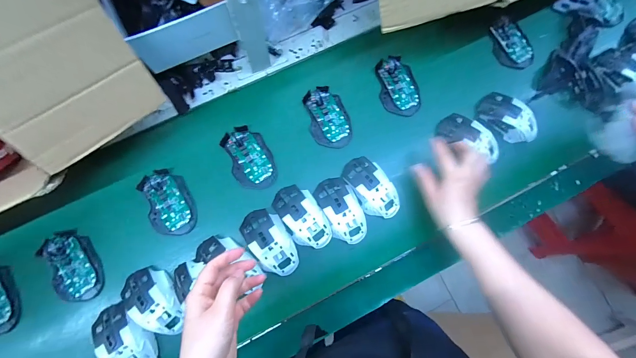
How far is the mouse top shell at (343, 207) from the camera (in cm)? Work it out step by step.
Edges: (326, 179), (358, 242)
Physical span ≈ 12.0 cm
Span in the image = √((358 - 326)² + (242 - 179)²) = 71 px
Focal length ≈ 290 px
Depth = focal length · physical span / span in the image = 290 · 12.0 / 71 = 49.0 cm
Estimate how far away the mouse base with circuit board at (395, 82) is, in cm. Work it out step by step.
Edges: (392, 55), (403, 116)
Physical span ≈ 11.6 cm
Span in the image = √((403 - 392)² + (116 - 55)²) = 62 px
Depth = focal length · physical span / span in the image = 290 · 11.6 / 62 = 54.3 cm
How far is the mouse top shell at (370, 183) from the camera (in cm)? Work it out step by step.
Edges: (352, 159), (391, 217)
Physical span ≈ 11.9 cm
Span in the image = √((391 - 352)² + (217 - 159)²) = 70 px
Depth = focal length · physical span / span in the image = 290 · 11.9 / 70 = 49.3 cm
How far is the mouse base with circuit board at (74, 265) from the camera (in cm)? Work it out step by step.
Edges: (55, 232), (91, 299)
Physical span ≈ 12.3 cm
Span in the image = √((91 - 55)² + (299 - 232)²) = 76 px
Depth = focal length · physical span / span in the image = 290 · 12.3 / 76 = 46.9 cm
